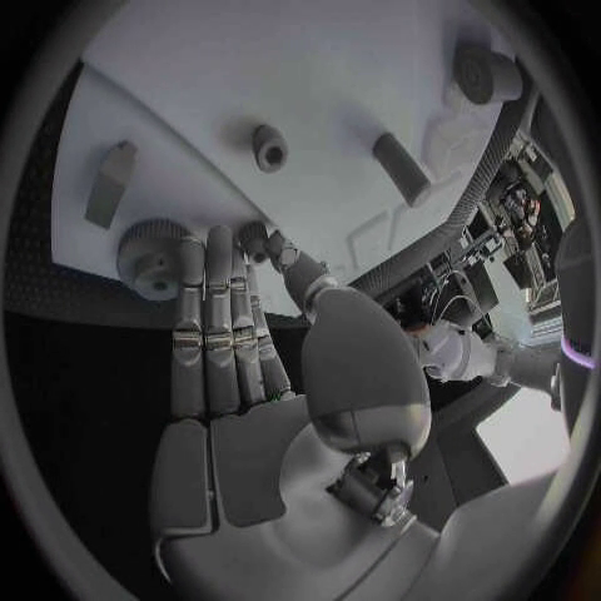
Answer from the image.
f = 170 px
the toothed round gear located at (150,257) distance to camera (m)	0.076
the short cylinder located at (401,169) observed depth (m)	0.068
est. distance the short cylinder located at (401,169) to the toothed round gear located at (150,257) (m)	0.144
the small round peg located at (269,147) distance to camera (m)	0.050
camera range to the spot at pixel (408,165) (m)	0.065
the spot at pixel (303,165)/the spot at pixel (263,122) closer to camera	spot at pixel (263,122)
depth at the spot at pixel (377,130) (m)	0.069
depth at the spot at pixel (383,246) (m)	0.233
